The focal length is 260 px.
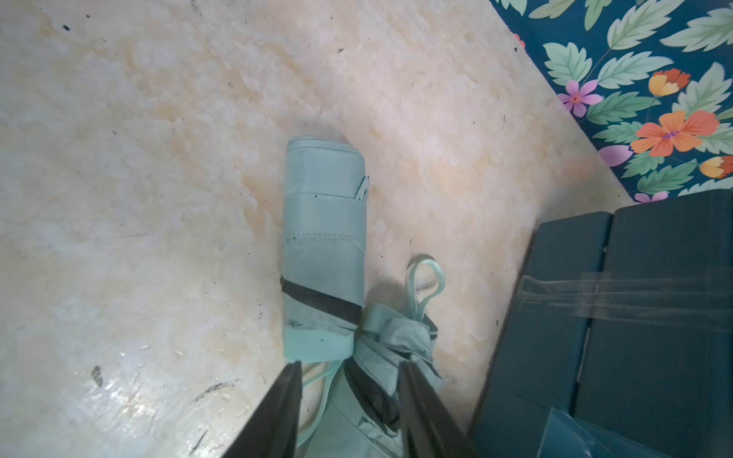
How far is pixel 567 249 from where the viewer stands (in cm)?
27.7

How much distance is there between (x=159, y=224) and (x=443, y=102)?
12.37 inches

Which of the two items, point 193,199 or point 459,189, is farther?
point 459,189

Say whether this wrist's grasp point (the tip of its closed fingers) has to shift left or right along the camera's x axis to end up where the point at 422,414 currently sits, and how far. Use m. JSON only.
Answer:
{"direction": "right", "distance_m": 0.019}

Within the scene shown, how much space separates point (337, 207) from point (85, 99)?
0.19 metres

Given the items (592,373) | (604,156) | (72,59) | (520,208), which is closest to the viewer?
(72,59)

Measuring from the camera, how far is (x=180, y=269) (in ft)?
0.60

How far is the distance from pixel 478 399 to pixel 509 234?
0.590ft

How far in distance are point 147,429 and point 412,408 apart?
0.19 m

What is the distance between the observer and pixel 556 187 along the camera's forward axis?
1.231ft

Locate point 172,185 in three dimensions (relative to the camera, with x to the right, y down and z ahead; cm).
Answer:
(-13.5, -3.2, 19.1)

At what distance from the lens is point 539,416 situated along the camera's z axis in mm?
213

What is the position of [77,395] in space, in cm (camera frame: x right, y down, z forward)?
(-16.7, 9.3, 15.5)

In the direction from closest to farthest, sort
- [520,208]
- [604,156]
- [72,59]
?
[72,59]
[520,208]
[604,156]

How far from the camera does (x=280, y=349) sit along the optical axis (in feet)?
0.66

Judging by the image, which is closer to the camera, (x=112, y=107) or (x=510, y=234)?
(x=112, y=107)

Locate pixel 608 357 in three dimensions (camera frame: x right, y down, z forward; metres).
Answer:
(0.197, 0.091, 0.198)

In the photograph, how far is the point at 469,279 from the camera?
0.28 metres

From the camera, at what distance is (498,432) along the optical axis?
0.763ft

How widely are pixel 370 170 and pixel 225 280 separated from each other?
0.527 feet

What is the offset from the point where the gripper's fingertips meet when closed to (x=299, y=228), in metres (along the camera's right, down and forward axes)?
(-0.039, -0.052, 0.089)

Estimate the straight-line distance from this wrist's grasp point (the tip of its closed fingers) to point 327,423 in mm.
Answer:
117

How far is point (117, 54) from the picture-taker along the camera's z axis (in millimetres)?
192

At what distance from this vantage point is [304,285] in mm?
180

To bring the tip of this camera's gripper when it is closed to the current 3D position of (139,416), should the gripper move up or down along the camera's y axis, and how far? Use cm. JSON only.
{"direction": "down", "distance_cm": 6.0}

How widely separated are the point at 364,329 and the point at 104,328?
0.572ft

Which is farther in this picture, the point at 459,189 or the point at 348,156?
the point at 459,189
